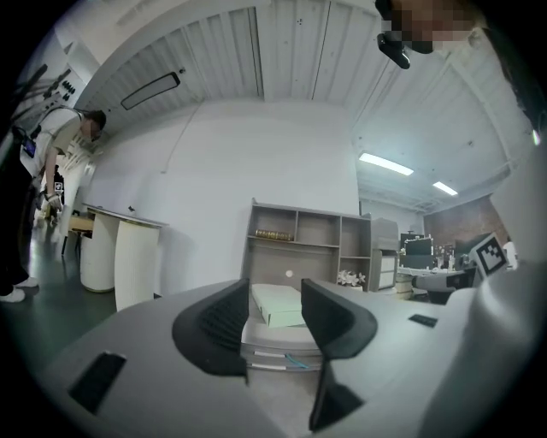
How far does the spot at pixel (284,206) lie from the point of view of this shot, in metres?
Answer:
Its depth is about 0.844m.
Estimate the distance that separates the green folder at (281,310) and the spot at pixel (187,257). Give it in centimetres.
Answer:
I'd say 89.7cm.
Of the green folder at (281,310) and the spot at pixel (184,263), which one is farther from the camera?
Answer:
The spot at pixel (184,263) is further.
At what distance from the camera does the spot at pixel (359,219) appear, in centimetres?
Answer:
About 84.0cm.
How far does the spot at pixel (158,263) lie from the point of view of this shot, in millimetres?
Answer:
Depth: 894mm.
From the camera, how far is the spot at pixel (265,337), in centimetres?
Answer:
Estimated at 77.6cm.
